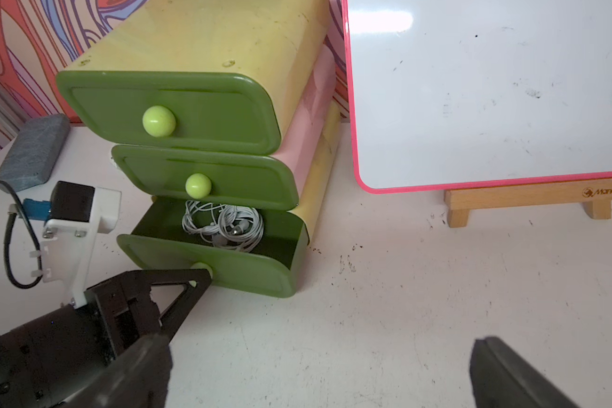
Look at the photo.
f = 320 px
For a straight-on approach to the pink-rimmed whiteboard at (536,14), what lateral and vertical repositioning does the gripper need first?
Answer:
20.0cm to the right and 8.2cm up should do it.
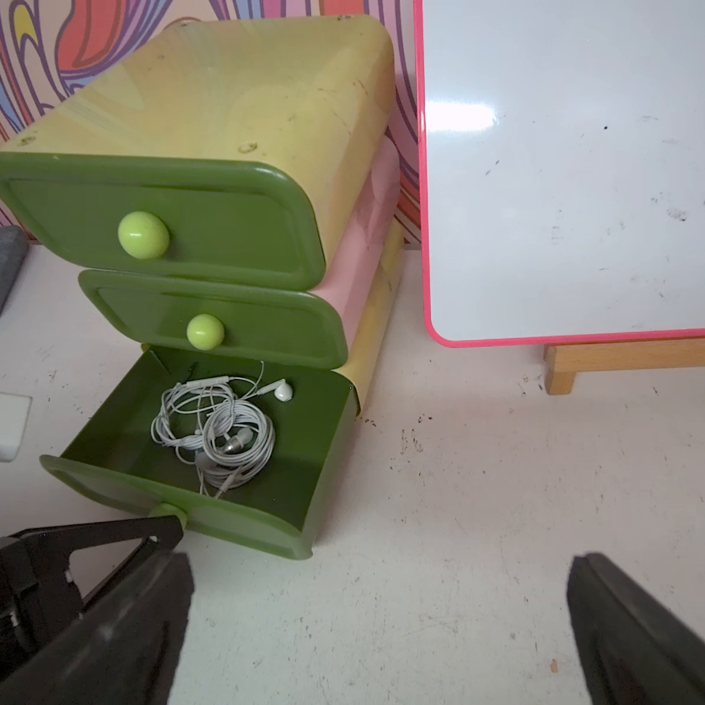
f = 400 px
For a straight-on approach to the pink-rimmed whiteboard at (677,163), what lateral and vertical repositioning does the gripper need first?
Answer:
20.4cm to the right and 7.5cm up should do it.
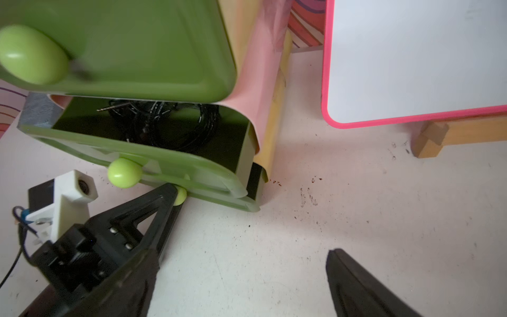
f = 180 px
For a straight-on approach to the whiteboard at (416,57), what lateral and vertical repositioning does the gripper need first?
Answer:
14.2cm to the right and 9.2cm up should do it.
